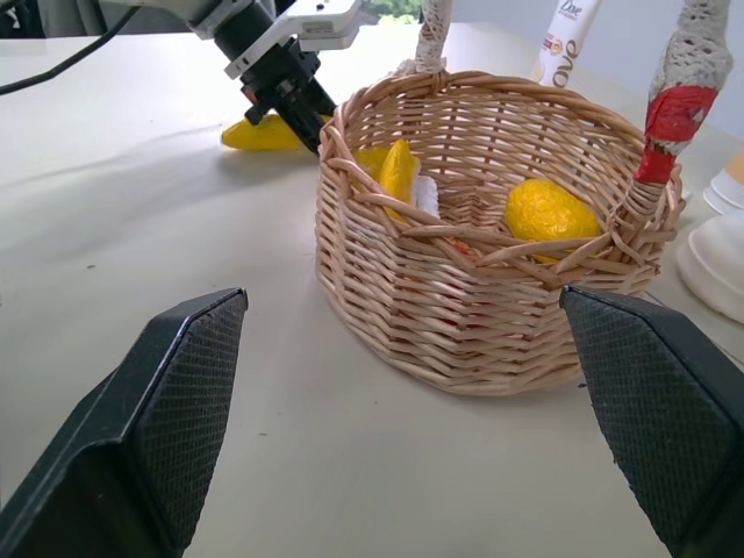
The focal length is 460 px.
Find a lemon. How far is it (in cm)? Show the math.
Location: (543, 212)
Edges: (504, 212), (586, 205)
Apparent span = √((586 − 504)² + (212 − 205)²) = 82 px
Actual span ≈ 5.1 cm
Distance = focal length × actual span / apparent span = 460 × 5.1 / 82 = 28.6 cm
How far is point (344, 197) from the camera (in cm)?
20.4
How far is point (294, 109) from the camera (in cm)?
35.2
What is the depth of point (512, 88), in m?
0.30
